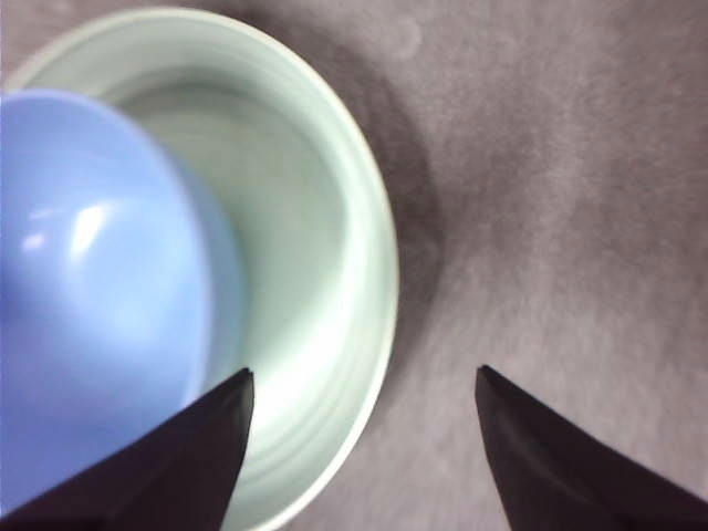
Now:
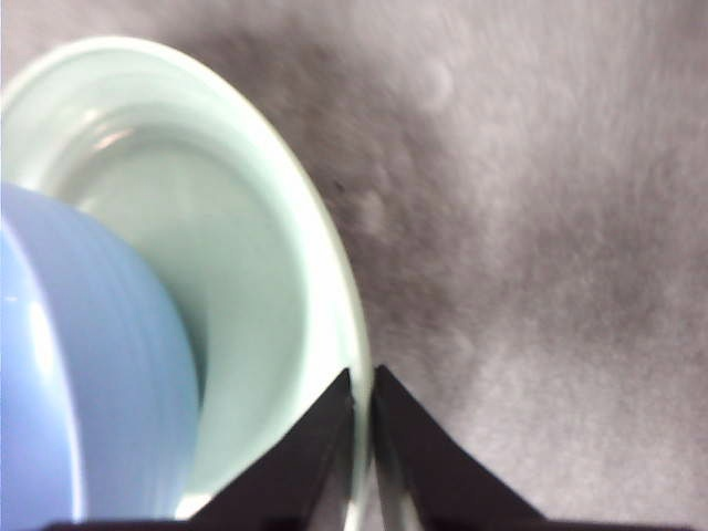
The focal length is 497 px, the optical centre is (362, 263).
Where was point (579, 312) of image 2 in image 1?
[522, 215]
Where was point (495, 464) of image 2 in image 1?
[457, 343]
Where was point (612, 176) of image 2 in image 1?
[547, 106]
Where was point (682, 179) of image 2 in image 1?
[599, 107]
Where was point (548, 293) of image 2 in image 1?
[498, 202]
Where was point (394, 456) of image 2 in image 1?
on the gripper
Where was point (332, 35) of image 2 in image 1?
out of view
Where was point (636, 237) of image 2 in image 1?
[565, 153]
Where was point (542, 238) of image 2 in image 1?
[494, 158]
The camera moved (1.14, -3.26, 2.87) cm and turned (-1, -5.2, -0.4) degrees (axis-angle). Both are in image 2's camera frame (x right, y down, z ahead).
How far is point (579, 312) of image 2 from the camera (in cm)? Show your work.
In image 1: (522, 215)
Lens distortion: small
Without the rotation = (522, 215) rotated by (1, 5.2, 0.4) degrees = (574, 206)
Parallax in y = 206 - 312 = -106 px
Pixels from centre = 206 - 263 = -57 px
Depth = (focal length · move down - pixels from centre · move ahead) / parallax = (497 · (-3.26) - (-57) · 2.87) / (-106) = (-1620.22 - (-163.59)) / (-106) = -1456.63 / (-106) = 13.7 cm
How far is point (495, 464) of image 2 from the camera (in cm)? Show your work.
In image 1: (457, 343)
Lens distortion: small
Without the rotation = (457, 343) rotated by (1, 5.2, 0.4) degrees = (504, 337)
Parallax in y = 337 - 464 = -127 px
Pixels from centre = 337 - 263 = 74 px
Depth = (focal length · move down - pixels from centre · move ahead) / parallax = (497 · (-3.26) - 74 · 2.87) / (-127) = (-1620.22 - 212.38) / (-127) = -1832.6 / (-127) = 14.4 cm
